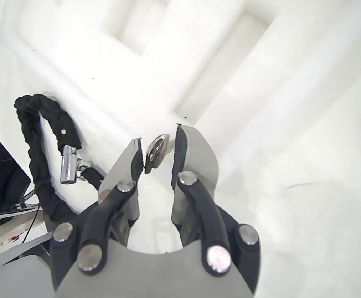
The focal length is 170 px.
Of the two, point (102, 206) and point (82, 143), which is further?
point (82, 143)

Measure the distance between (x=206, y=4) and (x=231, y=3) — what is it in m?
0.018

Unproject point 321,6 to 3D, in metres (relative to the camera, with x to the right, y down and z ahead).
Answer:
(0.092, -0.091, 0.103)

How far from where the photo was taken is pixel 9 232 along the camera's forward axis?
644 mm

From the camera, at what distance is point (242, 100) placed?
0.427ft

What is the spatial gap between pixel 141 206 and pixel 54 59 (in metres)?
0.201

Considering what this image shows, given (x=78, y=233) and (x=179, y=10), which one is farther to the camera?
(x=179, y=10)

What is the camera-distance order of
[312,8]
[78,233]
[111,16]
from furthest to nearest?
1. [111,16]
2. [312,8]
3. [78,233]

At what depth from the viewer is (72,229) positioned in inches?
2.62

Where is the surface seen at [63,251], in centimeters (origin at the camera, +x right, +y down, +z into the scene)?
(-4.5, 3.9, 6.0)

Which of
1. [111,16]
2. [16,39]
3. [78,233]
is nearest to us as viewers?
[78,233]

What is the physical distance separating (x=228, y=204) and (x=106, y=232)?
0.152 meters

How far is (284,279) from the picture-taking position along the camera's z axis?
19.7cm

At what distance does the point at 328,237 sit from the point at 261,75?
17.0 cm

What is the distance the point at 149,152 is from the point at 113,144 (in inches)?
4.47

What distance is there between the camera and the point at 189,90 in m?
0.137

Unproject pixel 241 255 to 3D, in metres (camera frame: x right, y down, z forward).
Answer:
(0.023, 0.040, 0.067)

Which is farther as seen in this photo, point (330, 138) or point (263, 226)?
point (263, 226)

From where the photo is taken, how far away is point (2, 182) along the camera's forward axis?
1.547 ft

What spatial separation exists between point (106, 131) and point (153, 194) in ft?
0.330

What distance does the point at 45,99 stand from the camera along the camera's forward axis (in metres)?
0.200

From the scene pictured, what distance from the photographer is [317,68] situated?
0.369 ft

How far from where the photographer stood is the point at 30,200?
2.348ft
